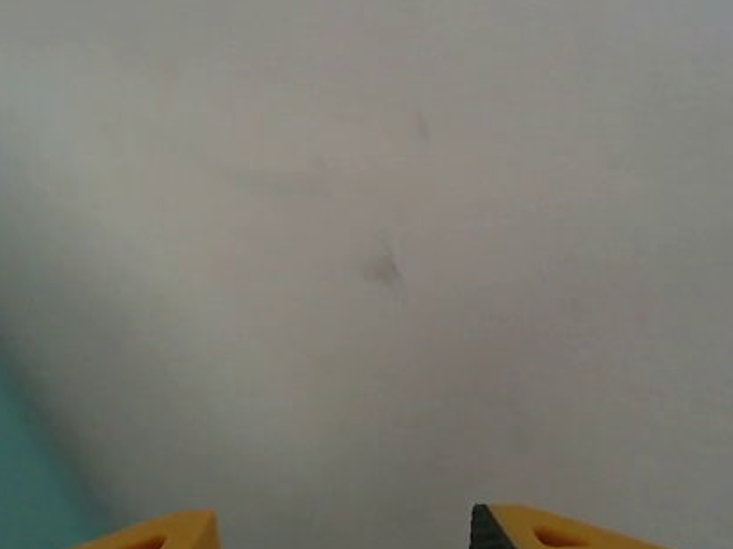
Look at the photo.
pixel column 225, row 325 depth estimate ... 14 centimeters
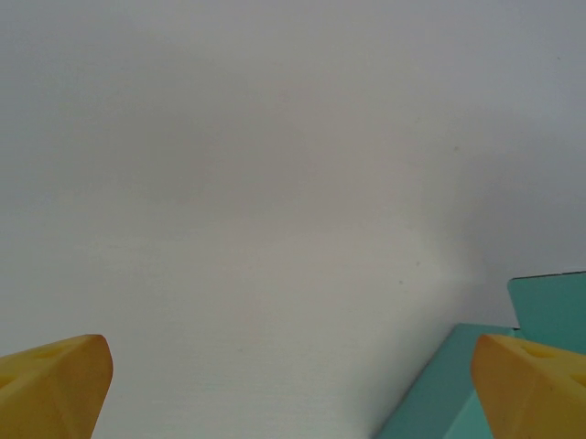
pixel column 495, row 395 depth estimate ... 8 centimeters
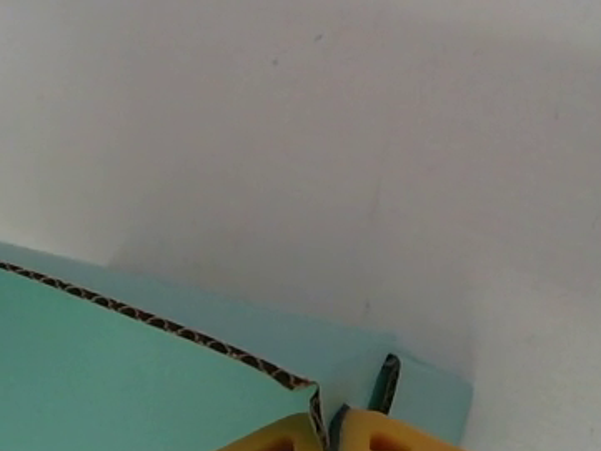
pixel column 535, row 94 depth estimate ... 20 centimeters
